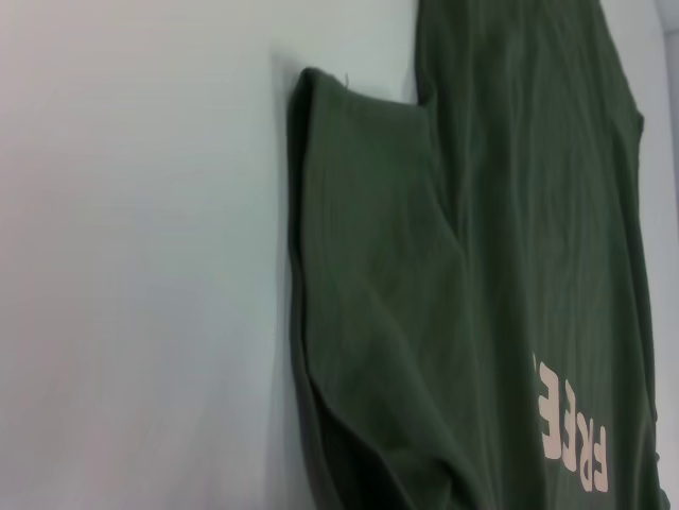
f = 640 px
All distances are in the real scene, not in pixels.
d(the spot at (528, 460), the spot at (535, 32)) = 30.2 cm
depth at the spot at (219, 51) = 18.8 cm
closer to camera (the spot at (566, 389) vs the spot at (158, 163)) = the spot at (158, 163)
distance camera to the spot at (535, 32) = 46.0 cm
